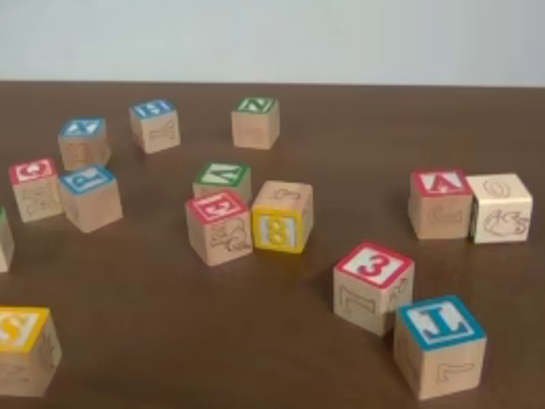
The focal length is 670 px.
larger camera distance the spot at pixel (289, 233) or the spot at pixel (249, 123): the spot at pixel (249, 123)
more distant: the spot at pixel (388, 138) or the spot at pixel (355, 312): the spot at pixel (388, 138)
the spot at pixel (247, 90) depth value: 63 centimeters
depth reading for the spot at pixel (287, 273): 40 centimeters
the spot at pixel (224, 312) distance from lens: 37 centimeters
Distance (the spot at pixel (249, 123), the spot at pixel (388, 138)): 11 centimeters
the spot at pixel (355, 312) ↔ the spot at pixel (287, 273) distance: 6 centimeters
